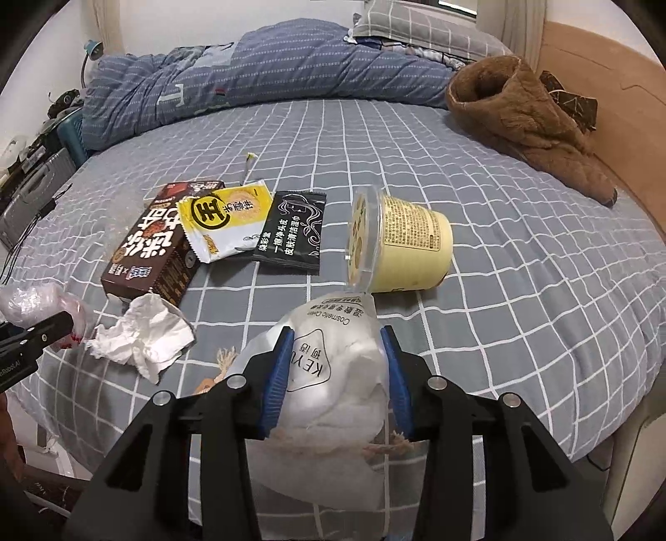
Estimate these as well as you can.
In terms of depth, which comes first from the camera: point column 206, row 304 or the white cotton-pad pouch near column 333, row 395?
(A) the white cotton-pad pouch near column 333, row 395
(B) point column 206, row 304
A
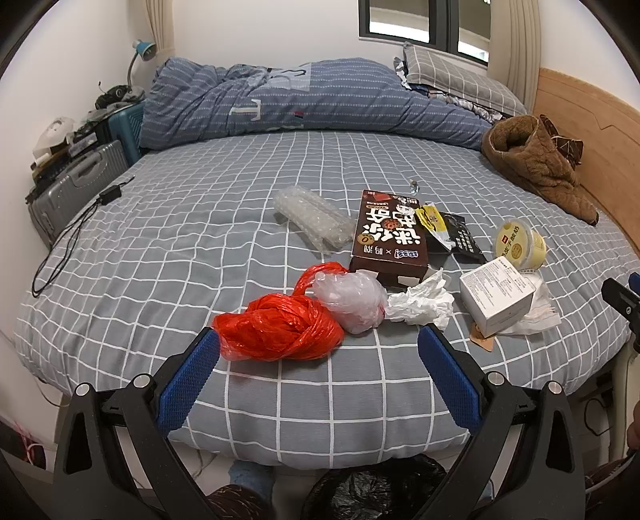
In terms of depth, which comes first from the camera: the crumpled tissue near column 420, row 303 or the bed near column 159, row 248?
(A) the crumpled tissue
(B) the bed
A
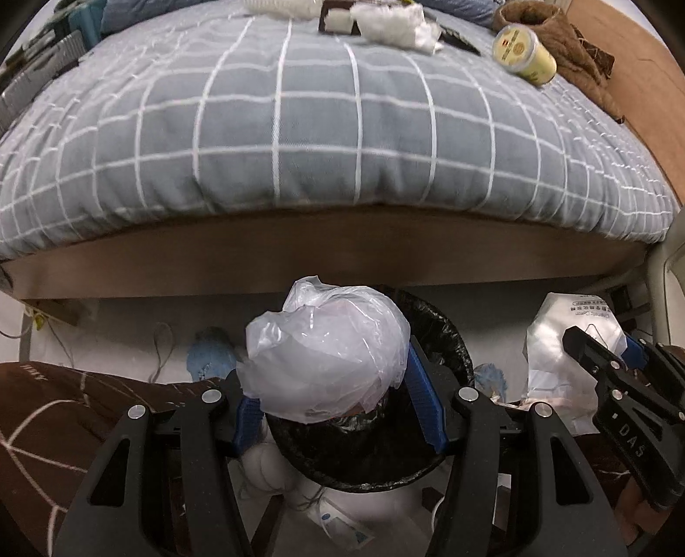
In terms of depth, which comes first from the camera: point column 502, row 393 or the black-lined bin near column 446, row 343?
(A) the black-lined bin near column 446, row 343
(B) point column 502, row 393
A
